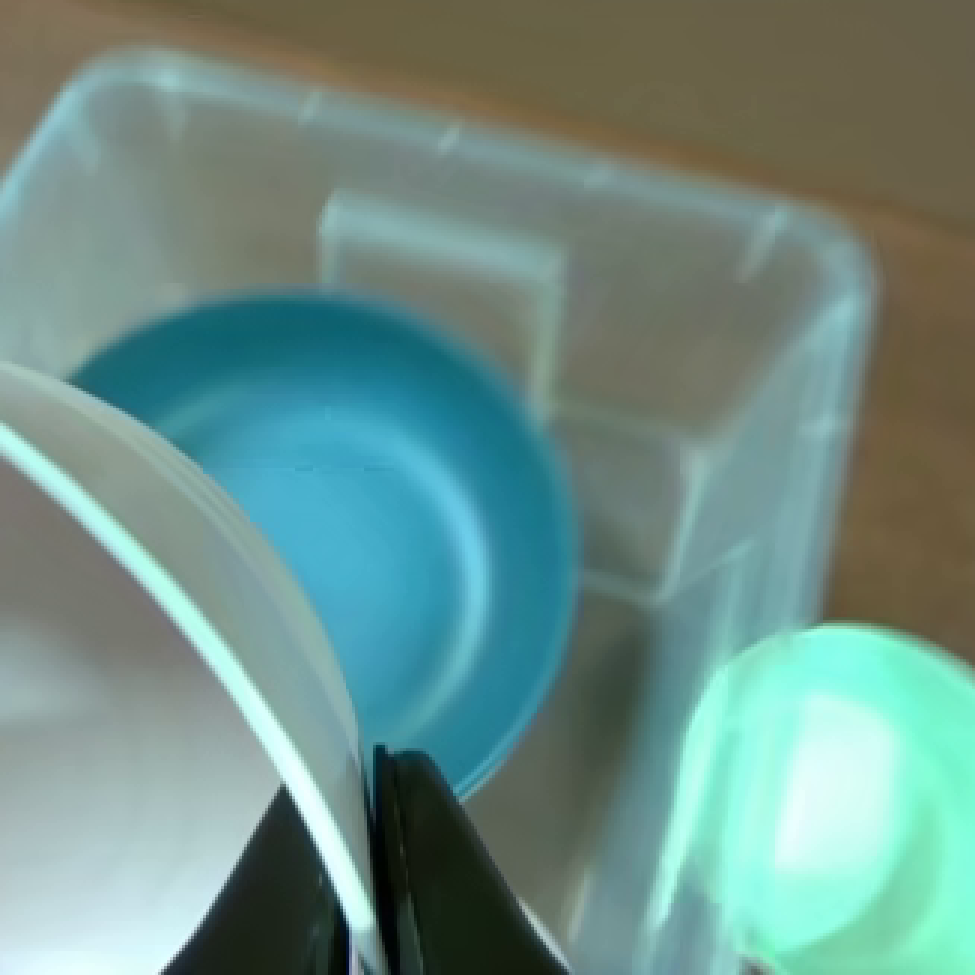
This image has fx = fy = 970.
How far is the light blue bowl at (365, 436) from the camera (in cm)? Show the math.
Physical size ≈ 18.4 cm
Edge pixels: (223, 301), (542, 695)
Size in pixels = √((542 - 223)² + (695 - 301)²) = 507 px
Distance from the camera = focal length × physical size / size in pixels = 970 × 18.4 / 507 = 35.2 cm
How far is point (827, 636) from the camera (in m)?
0.334
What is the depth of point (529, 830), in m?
0.348
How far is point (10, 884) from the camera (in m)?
0.120
